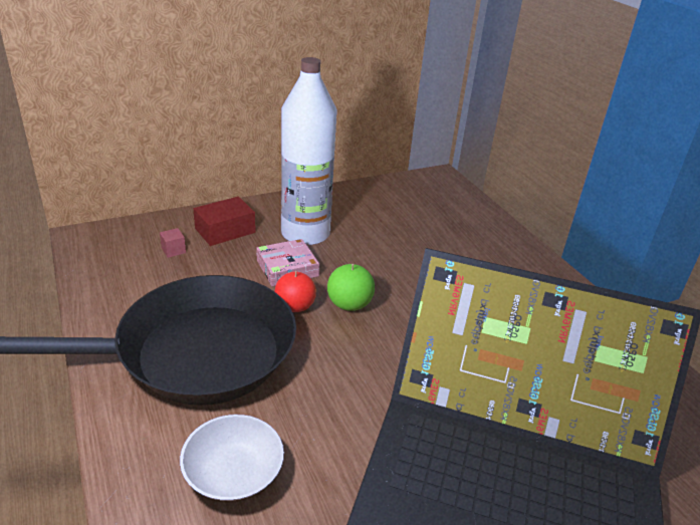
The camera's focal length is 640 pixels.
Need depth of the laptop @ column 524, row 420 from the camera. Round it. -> 79 cm
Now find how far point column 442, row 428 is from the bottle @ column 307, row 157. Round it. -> 47 cm
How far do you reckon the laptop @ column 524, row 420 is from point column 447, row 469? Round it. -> 12 cm
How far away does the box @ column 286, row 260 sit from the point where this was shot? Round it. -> 104 cm
